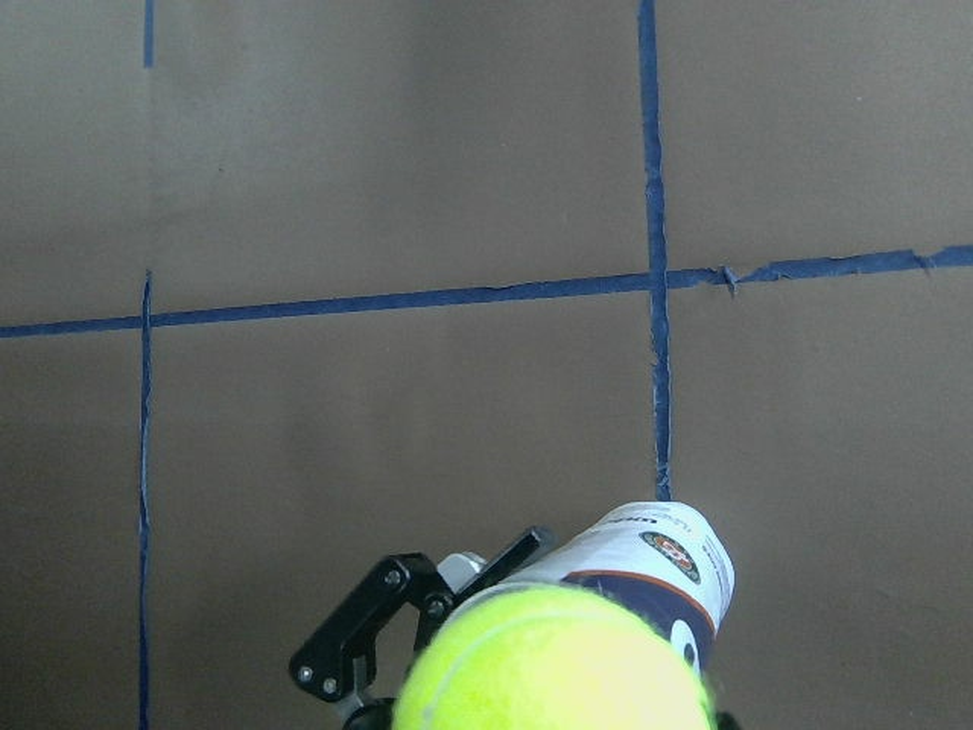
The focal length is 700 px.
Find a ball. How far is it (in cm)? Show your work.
Pixel: (549, 657)
Edge pixels: (418, 657), (681, 657)
Apparent size = 681 - 418 = 263 px
Real size ≈ 5.9 cm
Distance from the camera = focal length × real size / apparent size = 700 × 5.9 / 263 = 15.7 cm
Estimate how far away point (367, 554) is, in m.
0.465
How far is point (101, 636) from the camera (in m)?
0.561
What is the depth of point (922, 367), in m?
0.344
